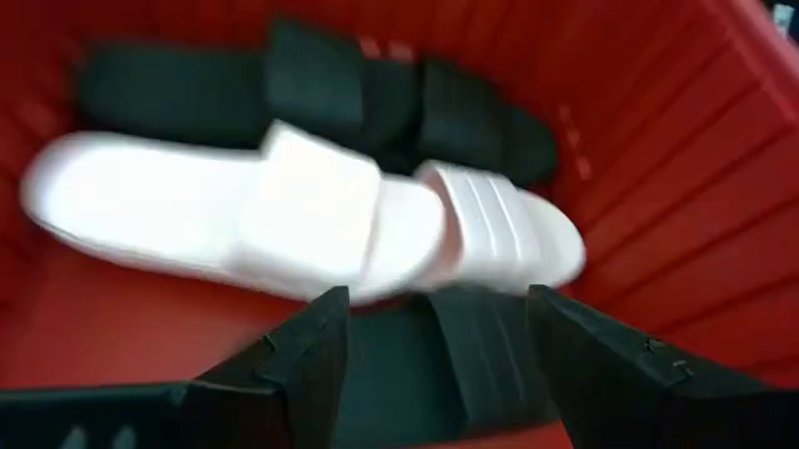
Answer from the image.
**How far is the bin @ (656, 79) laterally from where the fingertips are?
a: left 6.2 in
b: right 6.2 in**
b

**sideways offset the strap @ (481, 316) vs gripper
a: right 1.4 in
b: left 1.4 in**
a

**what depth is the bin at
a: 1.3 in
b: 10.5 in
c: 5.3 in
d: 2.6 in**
b

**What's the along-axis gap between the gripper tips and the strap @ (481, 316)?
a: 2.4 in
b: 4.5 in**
b

